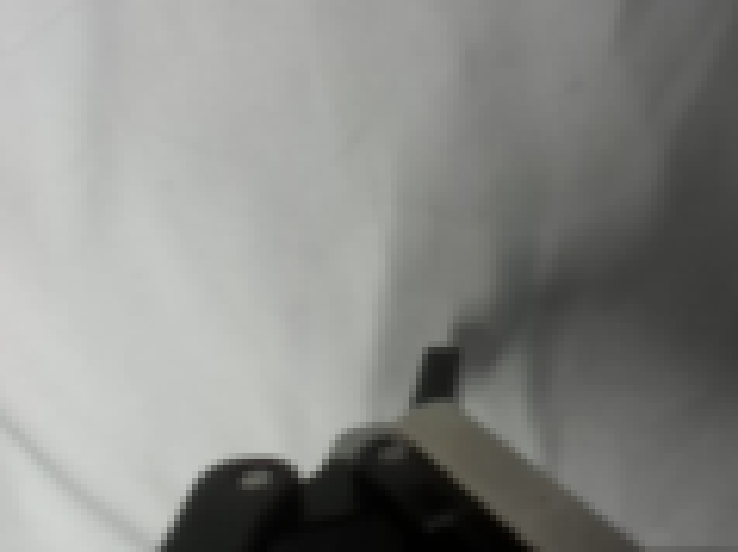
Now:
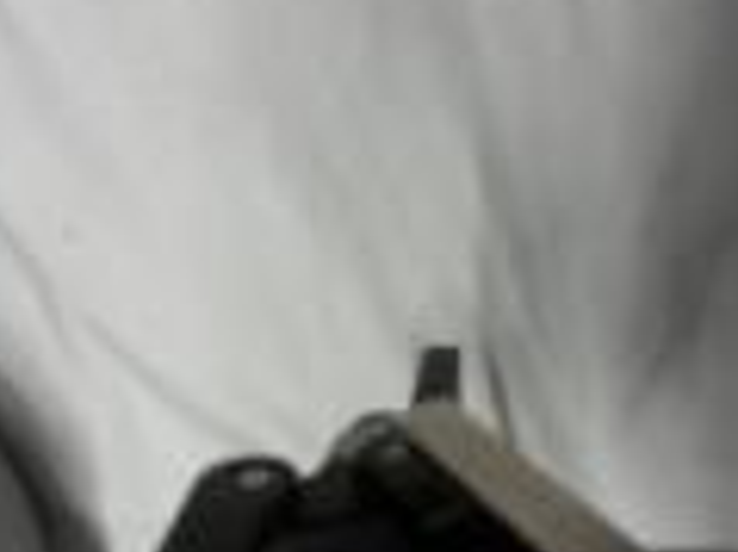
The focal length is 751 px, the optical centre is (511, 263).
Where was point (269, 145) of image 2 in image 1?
[245, 230]
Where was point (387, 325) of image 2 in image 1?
hidden
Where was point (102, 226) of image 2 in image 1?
[3, 277]
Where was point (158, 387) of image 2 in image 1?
[54, 472]
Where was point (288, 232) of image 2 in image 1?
[253, 333]
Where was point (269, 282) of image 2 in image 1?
[219, 383]
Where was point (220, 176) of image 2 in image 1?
[173, 252]
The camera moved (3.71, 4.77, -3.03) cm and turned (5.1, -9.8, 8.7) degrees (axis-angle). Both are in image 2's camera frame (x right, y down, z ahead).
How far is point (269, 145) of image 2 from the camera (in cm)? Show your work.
Same point in image 1: (245, 230)
Lens distortion: small
With the camera's turn undone = (245, 230) rotated by (-5.1, 9.8, -8.7) degrees = (385, 326)
Shift in y = 326 - 145 = 181 px
Pixels from centre = 326 - 263 = 63 px
Depth = (focal length * move down - pixels from centre * move ahead) / shift = (751 * 4.77 - 63 * (-3.03)) / 181 = (3582.27 - (-190.89)) / 181 = 3773.16 / 181 = 20.8 cm
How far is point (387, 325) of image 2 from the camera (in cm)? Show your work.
Same point in image 1: hidden, so can't triangulate
Estimated depth: about 20.8 cm
